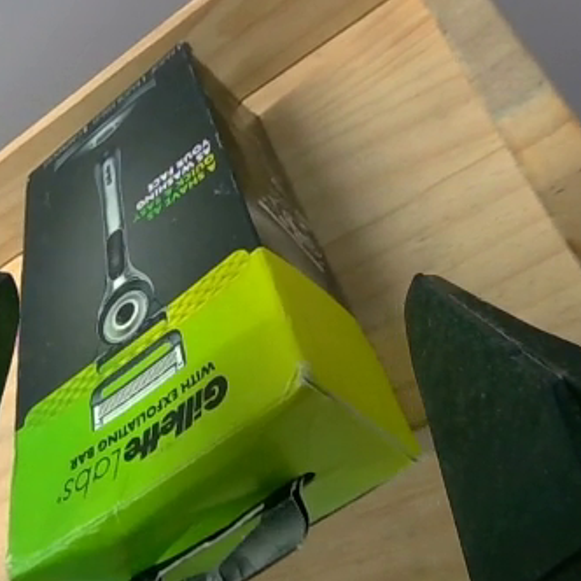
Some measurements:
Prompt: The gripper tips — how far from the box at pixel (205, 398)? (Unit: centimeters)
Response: approx. 3.5 cm

